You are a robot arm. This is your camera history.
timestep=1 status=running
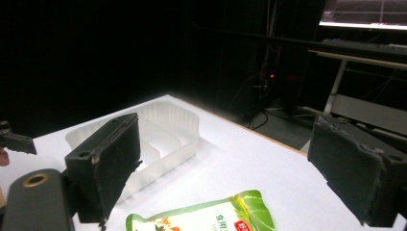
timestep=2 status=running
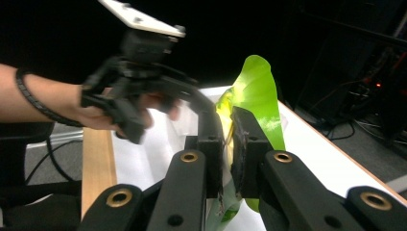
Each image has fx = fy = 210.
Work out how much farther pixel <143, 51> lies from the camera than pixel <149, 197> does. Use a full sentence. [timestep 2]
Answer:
Subtracting the depth of pixel <149, 197> from that of pixel <143, 51> gives 17.7 centimetres.
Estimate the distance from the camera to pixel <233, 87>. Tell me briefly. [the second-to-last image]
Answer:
The depth at pixel <233, 87> is 172.2 centimetres.
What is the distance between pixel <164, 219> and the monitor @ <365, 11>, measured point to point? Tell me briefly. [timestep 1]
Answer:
Going straight from pixel <164, 219> to the monitor @ <365, 11> covers 167.9 centimetres.
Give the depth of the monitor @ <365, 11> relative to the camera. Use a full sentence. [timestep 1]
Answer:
The estimated depth of the monitor @ <365, 11> from the camera is 130.8 centimetres.
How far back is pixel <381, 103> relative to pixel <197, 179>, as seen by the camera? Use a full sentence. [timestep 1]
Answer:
Subtracting the depth of pixel <197, 179> from that of pixel <381, 103> gives 108.4 centimetres.
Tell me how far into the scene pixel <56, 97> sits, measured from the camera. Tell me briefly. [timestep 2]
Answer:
The picture puts pixel <56, 97> at a depth of 29.6 centimetres.
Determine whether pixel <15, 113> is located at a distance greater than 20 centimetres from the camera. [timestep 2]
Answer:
yes
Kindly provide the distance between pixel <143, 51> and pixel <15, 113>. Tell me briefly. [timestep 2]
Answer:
distance from pixel <143, 51> to pixel <15, 113> is roughly 25.0 centimetres
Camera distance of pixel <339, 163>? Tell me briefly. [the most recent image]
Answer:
The z-distance from the camera to pixel <339, 163> is 46.9 centimetres.
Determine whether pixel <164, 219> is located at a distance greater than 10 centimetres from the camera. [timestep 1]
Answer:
yes
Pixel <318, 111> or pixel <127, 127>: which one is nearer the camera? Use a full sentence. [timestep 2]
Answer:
Looking at pixel <318, 111> and pixel <127, 127>, the camera sits closer to pixel <127, 127>.
